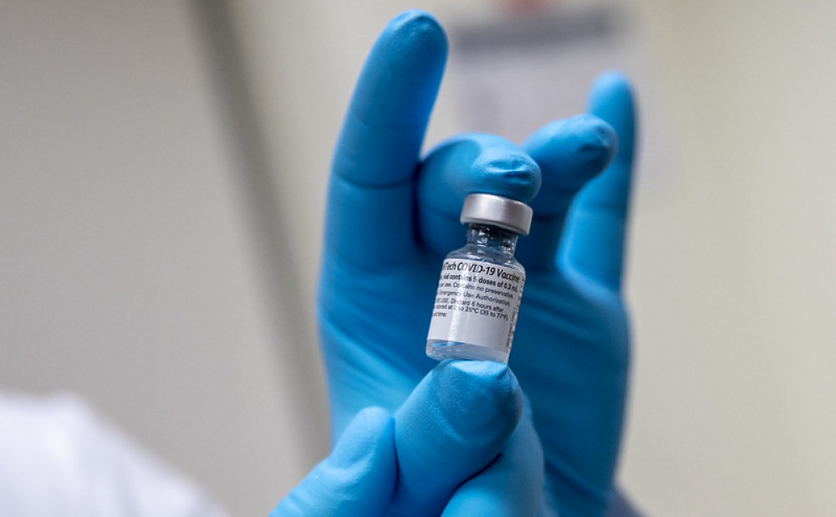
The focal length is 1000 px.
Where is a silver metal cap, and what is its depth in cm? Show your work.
Position in the image: (497, 212)
Edges: (462, 206), (530, 219)
Size in the image = √((530 − 462)² + (219 − 206)²) = 69 px
Physical size ≈ 1.3 cm
Distance from the camera = focal length × physical size ÷ size in the image = 1000 × 1.3 ÷ 69 = 18.8 cm
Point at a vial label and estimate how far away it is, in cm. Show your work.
Position in the image: (476, 304)
Edges: (427, 335), (523, 273)
Size in the image = √((523 − 427)² + (335 − 273)²) = 114 px
Physical size ≈ 2.2 cm
Distance from the camera = focal length × physical size ÷ size in the image = 1000 × 2.2 ÷ 114 = 19.3 cm
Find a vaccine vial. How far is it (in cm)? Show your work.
Position in the image: (480, 284)
Edges: (461, 357), (502, 197)
Size in the image = √((502 − 461)² + (357 − 197)²) = 165 px
Physical size ≈ 3.2 cm
Distance from the camera = focal length × physical size ÷ size in the image = 1000 × 3.2 ÷ 165 = 19.4 cm
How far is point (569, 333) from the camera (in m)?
0.25
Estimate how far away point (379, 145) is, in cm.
22.3
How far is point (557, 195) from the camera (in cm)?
23.0
